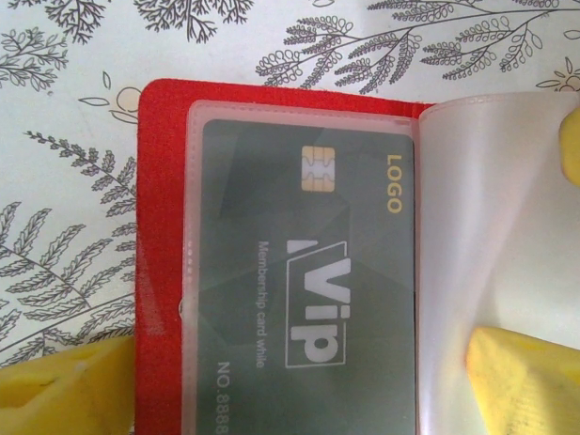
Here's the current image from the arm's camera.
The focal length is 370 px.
The spot at pixel x=420, y=124 — depth? Answer: 0.099 metres
What's the camera depth reading for the spot at pixel x=247, y=32? Answer: 0.104 metres
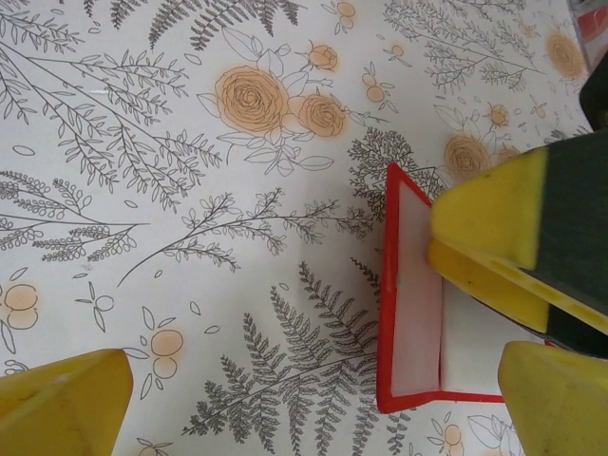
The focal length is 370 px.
The spot at pixel x=578, y=240 — depth? Answer: 0.093 metres
What's the camera depth reading for the spot at pixel x=331, y=381? Answer: 0.180 metres
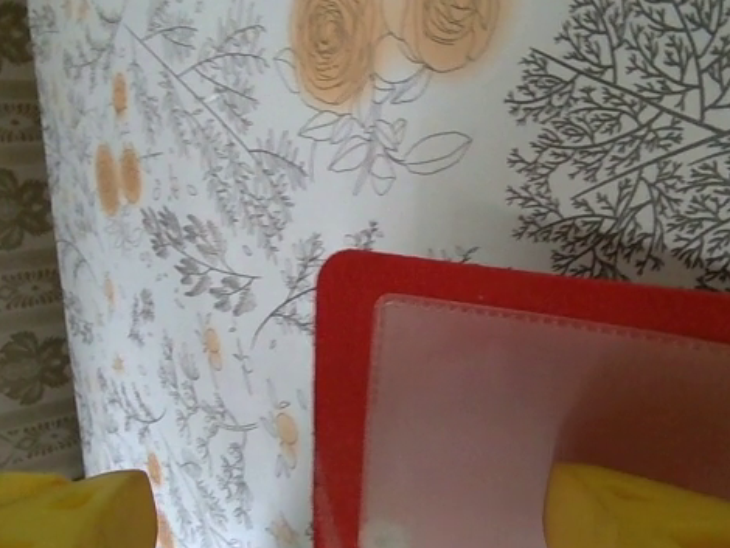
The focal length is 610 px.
The spot at pixel x=297, y=8 — depth? Answer: 0.167 metres
What's the camera depth reading for the spot at pixel x=177, y=131? Answer: 0.243 metres
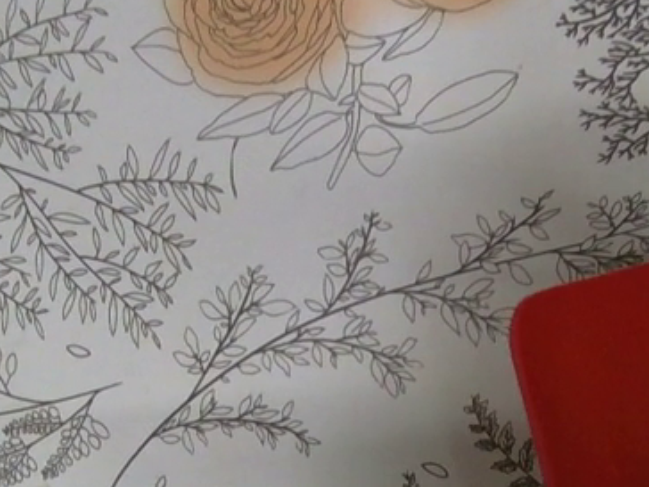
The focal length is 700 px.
The spot at pixel x=587, y=43 — depth? Answer: 0.127 metres
What's the camera depth reading for the spot at pixel x=428, y=13? Answer: 0.135 metres
